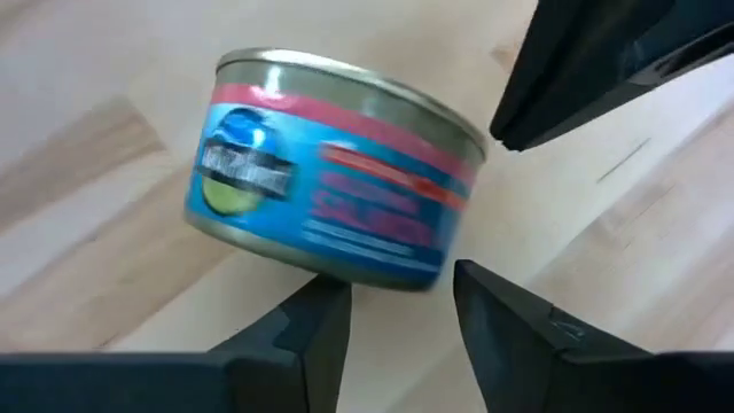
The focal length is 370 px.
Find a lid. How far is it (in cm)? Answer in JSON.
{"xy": [283, 56], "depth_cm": 7.9}
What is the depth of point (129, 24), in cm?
16.3
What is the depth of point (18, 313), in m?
0.147
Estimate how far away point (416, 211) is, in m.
0.085
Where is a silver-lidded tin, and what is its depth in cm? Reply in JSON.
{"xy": [337, 162], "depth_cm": 7.8}
